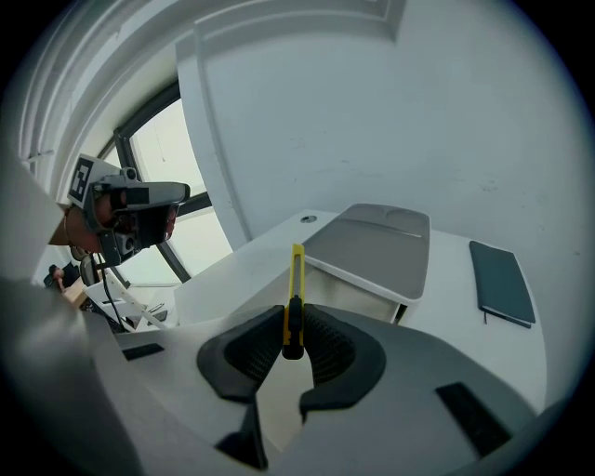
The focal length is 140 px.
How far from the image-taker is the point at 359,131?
490 millimetres

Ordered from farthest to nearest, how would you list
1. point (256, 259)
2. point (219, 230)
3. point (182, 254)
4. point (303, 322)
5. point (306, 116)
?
point (182, 254)
point (219, 230)
point (306, 116)
point (256, 259)
point (303, 322)

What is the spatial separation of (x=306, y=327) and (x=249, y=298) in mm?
126

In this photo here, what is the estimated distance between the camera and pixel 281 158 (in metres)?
0.553

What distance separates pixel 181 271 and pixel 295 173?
1.474 meters

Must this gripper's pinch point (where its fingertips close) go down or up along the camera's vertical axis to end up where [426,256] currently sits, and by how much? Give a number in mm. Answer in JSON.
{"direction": "up", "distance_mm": 24}

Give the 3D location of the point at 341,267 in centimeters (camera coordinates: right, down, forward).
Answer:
(6.1, 4.3, 18.5)

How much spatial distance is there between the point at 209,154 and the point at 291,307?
668 mm

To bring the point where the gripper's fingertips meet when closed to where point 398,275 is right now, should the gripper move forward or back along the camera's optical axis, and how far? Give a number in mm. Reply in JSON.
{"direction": "forward", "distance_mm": 44}

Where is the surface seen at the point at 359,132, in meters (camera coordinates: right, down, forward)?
(0.265, -0.443, 0.492)

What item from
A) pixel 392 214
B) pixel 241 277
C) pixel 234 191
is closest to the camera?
pixel 392 214

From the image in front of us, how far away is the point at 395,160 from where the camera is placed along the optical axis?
53.7 centimetres

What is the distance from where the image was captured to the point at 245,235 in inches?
27.49

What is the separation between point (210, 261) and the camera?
119.4cm

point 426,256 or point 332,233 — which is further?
point 332,233

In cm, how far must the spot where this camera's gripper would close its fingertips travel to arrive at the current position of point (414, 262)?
17.6

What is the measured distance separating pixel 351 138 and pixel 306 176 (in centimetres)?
25.9

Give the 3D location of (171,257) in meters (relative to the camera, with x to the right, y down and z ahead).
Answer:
(-1.215, 0.213, 1.083)

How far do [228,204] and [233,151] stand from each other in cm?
23.9

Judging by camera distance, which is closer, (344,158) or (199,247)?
(344,158)

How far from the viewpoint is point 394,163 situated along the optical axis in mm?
544

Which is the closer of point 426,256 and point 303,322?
point 303,322

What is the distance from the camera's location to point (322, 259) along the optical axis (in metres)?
0.207

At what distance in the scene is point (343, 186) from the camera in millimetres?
611

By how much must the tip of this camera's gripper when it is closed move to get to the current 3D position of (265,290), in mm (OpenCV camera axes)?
(-43, 33, 103)

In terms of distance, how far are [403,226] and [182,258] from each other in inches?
66.09

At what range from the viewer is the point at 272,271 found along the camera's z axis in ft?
1.098
